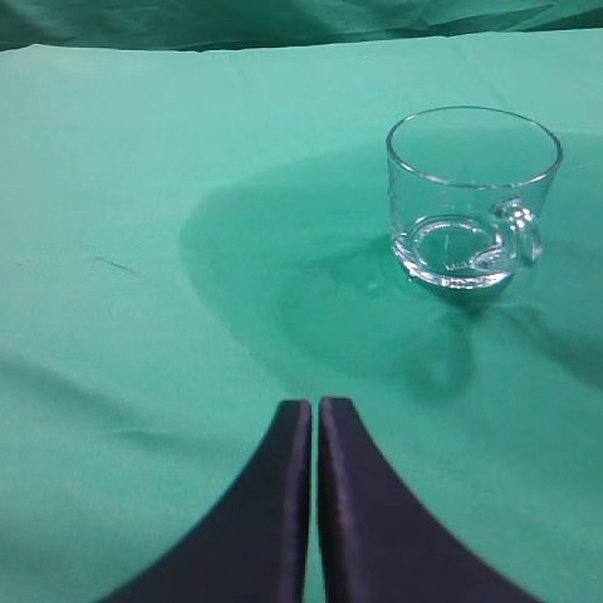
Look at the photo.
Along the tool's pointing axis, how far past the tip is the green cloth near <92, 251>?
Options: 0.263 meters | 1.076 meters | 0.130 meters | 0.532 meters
0.263 meters
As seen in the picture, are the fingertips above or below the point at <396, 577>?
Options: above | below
above
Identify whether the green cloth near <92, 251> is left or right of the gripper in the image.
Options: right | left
left
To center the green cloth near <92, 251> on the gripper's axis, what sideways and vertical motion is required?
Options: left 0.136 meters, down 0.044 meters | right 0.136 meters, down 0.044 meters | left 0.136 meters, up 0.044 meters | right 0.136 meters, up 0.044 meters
left 0.136 meters, down 0.044 meters
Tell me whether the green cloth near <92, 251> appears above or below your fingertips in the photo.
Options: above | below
above
